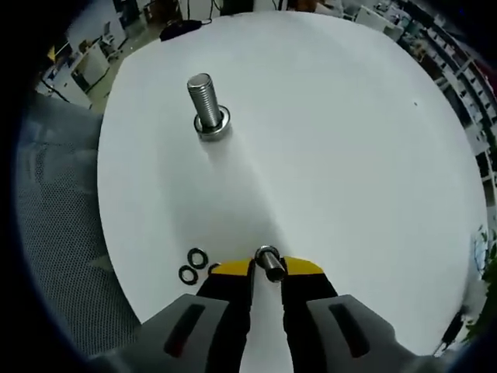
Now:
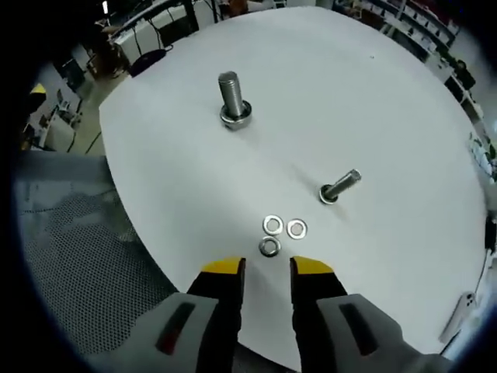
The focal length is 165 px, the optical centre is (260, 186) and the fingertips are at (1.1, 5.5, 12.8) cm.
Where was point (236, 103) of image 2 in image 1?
[209, 112]
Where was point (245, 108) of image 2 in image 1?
[220, 118]
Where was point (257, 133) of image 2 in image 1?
[230, 150]
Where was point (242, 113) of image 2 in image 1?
[217, 123]
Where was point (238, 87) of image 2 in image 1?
[213, 95]
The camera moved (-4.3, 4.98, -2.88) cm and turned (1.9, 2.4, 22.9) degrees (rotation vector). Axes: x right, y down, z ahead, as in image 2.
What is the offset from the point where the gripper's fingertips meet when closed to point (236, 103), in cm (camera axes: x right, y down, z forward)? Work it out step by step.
Match in image 1: (209, 112)
Lens distortion: too large to triangulate
Depth by eye: about 15.3 cm
Right of the camera: about -2.5 cm
Down from the camera: about -8.5 cm
Offset = (right, down, depth) - fingertips = (-2.5, -8.5, 15.3) - (1.1, 5.5, 12.8) = (-3.6, -14.0, 2.5) cm
Is that point where the fingertips would close? no
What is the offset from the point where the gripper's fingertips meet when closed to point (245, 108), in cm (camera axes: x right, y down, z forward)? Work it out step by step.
Match in image 1: (220, 118)
Lens distortion: small
Without the rotation = (220, 118) rotated by (-1.9, -2.4, -22.9) degrees = (191, 145)
Parallax in x = 191 - 245 = -54 px
Pixels from centre = 191 - 260 = -69 px
Depth = (focal length * move right - pixels from centre * move ahead) / parallax = (165 * (-4.3) - (-69) * (-2.88)) / (-54) = (-709.5 - 198.72) / (-54) = -908.22 / (-54) = 16.8 cm
Right of the camera: about -1.7 cm
Down from the camera: about -8.7 cm
Offset = (right, down, depth) - fingertips = (-1.7, -8.7, 16.8) - (1.1, 5.5, 12.8) = (-2.8, -14.2, 4.0) cm
Is that point where the fingertips would close? no
